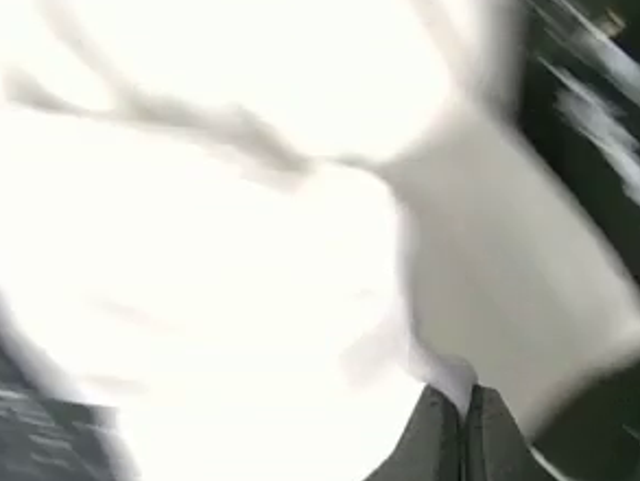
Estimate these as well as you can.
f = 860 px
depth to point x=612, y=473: 0.278 metres
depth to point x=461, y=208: 0.241 metres
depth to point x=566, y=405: 0.269 metres
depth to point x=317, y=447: 0.309 metres
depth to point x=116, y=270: 0.321 metres
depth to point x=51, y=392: 0.472 metres
